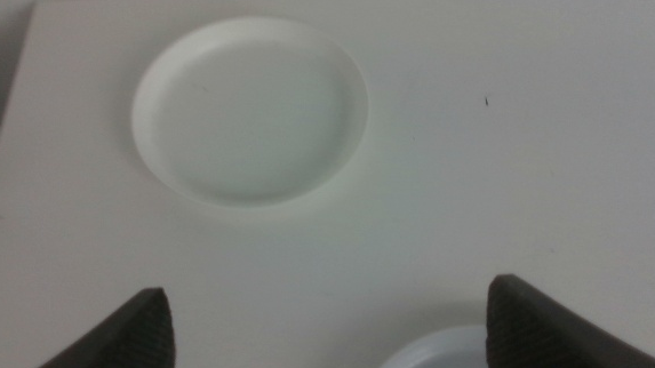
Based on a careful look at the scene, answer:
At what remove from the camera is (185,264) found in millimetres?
367

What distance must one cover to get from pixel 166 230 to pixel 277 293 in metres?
0.10

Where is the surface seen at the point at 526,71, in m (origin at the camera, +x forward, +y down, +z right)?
(0.447, -0.096, 0.170)

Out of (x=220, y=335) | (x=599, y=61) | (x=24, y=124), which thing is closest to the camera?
(x=220, y=335)

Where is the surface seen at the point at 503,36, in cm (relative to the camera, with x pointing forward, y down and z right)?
(46.7, -13.2, 15.7)

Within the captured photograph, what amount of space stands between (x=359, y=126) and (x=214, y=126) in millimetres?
118

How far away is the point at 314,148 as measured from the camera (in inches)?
16.24

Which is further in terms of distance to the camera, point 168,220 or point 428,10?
point 428,10

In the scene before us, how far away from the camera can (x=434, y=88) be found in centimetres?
43.9

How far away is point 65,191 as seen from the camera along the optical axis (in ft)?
1.29

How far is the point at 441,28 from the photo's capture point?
0.47 meters

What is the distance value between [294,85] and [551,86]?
0.711ft

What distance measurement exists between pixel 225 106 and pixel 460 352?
0.26m

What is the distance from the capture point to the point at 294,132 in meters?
0.42

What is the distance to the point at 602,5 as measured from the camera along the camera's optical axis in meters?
0.48

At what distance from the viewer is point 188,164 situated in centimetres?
40.5

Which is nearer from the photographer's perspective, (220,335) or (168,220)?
(220,335)

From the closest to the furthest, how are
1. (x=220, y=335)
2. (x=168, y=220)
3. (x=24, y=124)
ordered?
(x=220, y=335), (x=168, y=220), (x=24, y=124)

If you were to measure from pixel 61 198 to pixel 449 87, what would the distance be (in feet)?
1.06

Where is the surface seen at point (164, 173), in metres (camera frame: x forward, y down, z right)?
(0.395, -0.008, -0.125)

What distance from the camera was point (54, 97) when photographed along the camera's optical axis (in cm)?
43.6

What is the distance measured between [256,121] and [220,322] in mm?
164
